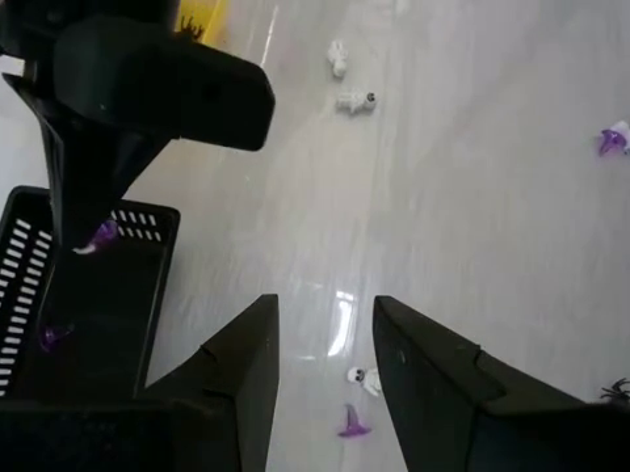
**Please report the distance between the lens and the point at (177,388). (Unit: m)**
0.060 meters

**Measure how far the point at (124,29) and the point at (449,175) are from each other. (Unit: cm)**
31.9 centimeters

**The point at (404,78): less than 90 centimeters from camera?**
yes

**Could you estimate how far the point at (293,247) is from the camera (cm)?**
33.8 centimeters

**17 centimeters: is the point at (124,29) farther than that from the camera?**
no

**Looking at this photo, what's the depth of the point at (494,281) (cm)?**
35.4 centimeters

